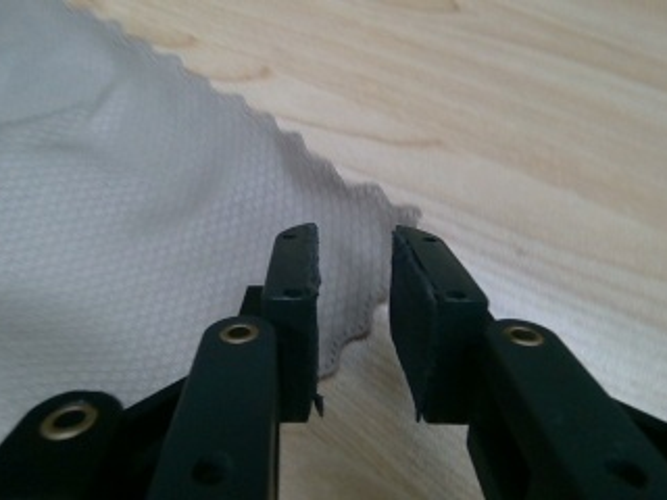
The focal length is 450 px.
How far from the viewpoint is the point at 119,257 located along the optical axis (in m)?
0.11

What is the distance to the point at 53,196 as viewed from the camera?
0.12m

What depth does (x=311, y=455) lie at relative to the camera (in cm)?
10.9

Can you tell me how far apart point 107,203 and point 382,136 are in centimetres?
8.5

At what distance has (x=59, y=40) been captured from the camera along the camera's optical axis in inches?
6.46

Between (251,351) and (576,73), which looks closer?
(251,351)

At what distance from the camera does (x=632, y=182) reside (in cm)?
14.0

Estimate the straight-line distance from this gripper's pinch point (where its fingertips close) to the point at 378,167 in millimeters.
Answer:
45

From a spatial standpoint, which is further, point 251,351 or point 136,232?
point 136,232

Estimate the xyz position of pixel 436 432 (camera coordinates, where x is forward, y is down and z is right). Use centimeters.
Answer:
(11.1, 4.4, 2.5)

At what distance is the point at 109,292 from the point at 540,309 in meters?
0.11

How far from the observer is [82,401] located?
2.36 inches

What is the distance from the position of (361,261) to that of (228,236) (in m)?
0.03

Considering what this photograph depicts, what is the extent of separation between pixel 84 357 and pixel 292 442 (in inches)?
2.06

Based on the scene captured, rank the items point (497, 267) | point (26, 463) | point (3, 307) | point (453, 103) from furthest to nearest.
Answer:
1. point (453, 103)
2. point (497, 267)
3. point (3, 307)
4. point (26, 463)

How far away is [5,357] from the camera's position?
0.10 metres

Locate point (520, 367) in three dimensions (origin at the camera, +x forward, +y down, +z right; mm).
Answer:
(64, 17, 26)

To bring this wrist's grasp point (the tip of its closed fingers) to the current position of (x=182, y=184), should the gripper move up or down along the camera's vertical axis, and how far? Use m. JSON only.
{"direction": "up", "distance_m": 0.024}

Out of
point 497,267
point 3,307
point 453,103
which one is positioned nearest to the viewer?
point 3,307

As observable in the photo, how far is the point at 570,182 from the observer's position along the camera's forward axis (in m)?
0.14

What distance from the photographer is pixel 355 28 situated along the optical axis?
0.17m

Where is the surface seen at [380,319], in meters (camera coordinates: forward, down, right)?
(0.105, 0.016, 0.011)

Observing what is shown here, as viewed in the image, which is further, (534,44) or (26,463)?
(534,44)

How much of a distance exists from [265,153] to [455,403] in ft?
0.27

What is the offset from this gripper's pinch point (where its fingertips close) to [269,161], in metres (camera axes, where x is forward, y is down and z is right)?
(0.009, -0.030, -0.022)

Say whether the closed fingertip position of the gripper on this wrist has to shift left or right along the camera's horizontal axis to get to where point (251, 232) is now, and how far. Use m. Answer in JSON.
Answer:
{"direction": "left", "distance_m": 0.025}

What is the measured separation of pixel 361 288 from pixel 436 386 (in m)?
0.03
